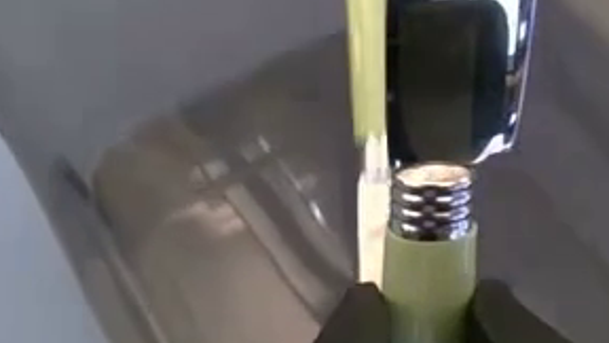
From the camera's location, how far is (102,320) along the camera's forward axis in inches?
7.72

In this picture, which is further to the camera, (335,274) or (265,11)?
(265,11)

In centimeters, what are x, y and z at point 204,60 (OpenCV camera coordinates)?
(-3.4, -3.8, 24.0)

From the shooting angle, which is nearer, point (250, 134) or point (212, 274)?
point (212, 274)

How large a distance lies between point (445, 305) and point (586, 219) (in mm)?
126

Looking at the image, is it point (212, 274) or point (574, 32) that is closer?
point (212, 274)

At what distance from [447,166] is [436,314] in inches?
0.82

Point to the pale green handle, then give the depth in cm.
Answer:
(415,280), 9.4 cm

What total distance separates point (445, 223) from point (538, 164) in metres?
0.129

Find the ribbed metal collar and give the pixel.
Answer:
[432,206]

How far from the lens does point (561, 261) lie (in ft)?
0.640

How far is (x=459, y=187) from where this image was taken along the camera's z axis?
96 millimetres

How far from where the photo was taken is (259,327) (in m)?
0.193

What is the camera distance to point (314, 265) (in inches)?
7.89

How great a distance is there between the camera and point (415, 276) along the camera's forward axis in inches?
3.68

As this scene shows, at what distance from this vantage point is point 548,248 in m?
0.197

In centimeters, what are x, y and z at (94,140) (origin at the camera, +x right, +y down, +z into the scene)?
(-6.7, -0.9, 22.6)

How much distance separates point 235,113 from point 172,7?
5.2cm

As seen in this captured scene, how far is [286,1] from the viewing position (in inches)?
9.93
